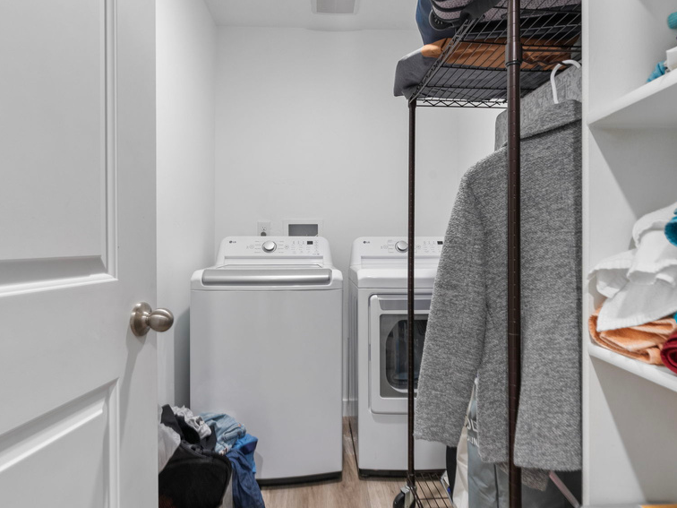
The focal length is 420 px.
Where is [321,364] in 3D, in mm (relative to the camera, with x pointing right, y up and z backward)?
(-70, -470, -1789)

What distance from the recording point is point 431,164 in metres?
2.76

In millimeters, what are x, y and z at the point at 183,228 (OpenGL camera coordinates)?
(-735, 116, -2029)

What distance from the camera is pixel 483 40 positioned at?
1127 mm

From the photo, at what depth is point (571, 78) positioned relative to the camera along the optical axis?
942 millimetres

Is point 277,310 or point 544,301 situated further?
point 277,310

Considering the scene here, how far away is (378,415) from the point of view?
1.83 meters

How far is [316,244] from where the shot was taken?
2365 millimetres

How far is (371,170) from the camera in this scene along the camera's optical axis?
2.73 m

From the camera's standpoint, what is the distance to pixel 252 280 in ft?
5.84

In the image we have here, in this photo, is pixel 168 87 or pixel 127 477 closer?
pixel 127 477

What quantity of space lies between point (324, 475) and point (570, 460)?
132 cm

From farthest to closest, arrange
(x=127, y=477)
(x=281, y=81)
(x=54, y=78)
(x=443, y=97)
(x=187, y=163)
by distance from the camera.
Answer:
(x=281, y=81), (x=187, y=163), (x=443, y=97), (x=127, y=477), (x=54, y=78)

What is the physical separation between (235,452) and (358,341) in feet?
2.25

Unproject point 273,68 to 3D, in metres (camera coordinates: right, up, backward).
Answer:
(-0.40, 1.14, -2.68)

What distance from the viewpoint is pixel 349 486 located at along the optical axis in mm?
1788

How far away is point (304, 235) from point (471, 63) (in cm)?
163

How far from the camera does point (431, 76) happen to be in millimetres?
1350

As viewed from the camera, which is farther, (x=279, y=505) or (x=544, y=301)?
(x=279, y=505)

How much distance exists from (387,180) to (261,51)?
1108 mm

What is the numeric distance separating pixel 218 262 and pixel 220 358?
0.64m

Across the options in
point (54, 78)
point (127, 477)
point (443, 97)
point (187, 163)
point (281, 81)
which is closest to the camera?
point (54, 78)

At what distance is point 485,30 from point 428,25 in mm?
169
